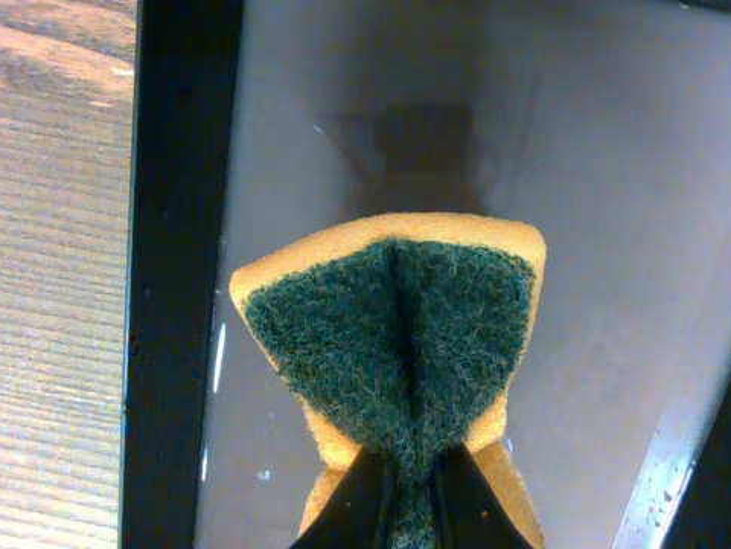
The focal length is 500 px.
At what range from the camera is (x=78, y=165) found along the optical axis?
0.163 m

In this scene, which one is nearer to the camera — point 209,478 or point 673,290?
point 673,290

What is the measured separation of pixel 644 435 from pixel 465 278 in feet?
0.413

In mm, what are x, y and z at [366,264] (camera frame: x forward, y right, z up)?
(86, 0, 2)

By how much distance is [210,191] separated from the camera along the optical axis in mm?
149

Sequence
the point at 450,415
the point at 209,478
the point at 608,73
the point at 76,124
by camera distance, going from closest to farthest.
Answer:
the point at 450,415 < the point at 608,73 < the point at 76,124 < the point at 209,478

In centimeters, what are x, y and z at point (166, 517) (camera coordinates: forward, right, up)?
(16.7, -6.4, -7.9)

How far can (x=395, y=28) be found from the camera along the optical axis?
5.49 inches

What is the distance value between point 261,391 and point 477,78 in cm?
12.3

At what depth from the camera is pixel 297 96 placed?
0.147 metres

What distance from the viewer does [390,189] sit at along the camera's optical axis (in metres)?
0.152

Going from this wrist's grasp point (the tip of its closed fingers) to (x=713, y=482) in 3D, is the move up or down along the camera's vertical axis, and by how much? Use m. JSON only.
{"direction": "down", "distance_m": 0.037}

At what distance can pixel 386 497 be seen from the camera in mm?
67

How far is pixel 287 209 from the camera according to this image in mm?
156

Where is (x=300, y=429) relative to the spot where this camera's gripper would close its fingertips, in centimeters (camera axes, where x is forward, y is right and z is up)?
(8.2, -3.1, -2.1)

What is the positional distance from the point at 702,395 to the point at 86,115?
0.219m

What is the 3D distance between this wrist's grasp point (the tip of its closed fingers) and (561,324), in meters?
0.085

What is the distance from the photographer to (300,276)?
0.285ft

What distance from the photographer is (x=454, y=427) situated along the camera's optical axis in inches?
3.25

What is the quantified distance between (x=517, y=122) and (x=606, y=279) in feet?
0.188

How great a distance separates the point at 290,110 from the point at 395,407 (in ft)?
0.326

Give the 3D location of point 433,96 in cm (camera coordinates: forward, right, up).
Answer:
(14.3, 2.0, 5.2)

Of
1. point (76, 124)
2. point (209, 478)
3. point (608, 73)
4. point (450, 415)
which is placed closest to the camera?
point (450, 415)

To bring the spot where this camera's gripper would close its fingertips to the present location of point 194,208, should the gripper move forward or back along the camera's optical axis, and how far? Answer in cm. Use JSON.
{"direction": "forward", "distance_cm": 4.8}

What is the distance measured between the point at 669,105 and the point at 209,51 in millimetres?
129

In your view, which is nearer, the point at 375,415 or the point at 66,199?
the point at 375,415

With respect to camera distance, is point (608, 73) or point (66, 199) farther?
point (66, 199)
